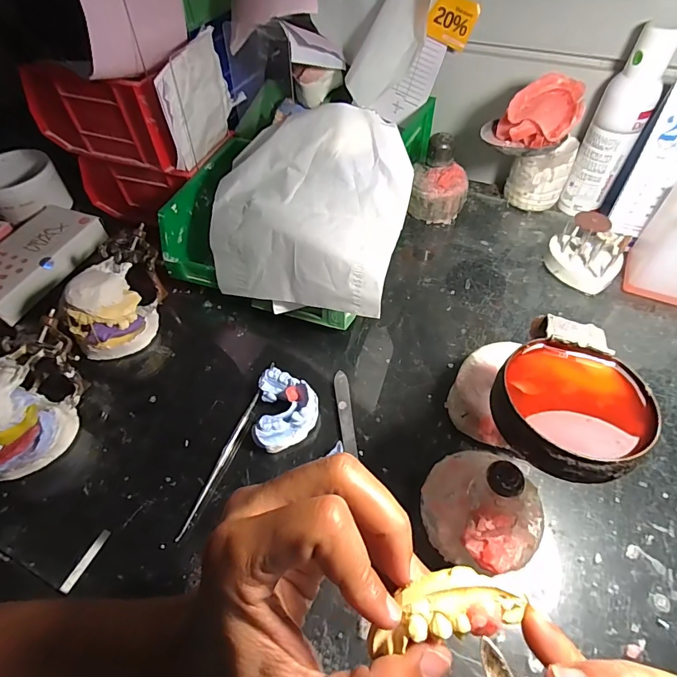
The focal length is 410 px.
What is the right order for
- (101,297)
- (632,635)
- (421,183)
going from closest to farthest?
1. (632,635)
2. (101,297)
3. (421,183)

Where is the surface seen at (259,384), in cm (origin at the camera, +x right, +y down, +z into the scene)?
(-6.9, 4.1, 36.2)

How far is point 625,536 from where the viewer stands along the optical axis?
0.294 meters

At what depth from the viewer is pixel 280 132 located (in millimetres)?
371

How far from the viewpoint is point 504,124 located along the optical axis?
0.419 metres

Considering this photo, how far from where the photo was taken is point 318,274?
1.126 ft

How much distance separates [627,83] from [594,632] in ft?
1.529

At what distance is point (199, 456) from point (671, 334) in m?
0.450

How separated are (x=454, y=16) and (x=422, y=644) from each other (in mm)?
548

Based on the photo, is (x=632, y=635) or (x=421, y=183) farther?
(x=421, y=183)

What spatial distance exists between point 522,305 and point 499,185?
0.708 ft

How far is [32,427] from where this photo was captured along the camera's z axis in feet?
1.058

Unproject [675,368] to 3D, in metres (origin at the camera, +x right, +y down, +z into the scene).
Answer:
(0.305, 0.027, 0.374)

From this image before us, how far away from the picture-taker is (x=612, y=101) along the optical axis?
412mm

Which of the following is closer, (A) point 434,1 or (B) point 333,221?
(B) point 333,221

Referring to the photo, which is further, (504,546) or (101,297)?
(101,297)

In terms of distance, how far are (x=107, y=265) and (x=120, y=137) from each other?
0.138 m

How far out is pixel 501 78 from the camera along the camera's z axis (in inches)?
19.51

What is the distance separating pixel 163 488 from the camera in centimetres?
32.8

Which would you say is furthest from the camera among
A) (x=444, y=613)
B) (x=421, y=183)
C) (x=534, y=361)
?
(x=421, y=183)

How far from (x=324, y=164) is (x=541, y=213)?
0.991ft

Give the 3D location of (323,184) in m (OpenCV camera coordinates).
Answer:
(-0.013, -0.136, 0.364)

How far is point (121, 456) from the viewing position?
344 millimetres
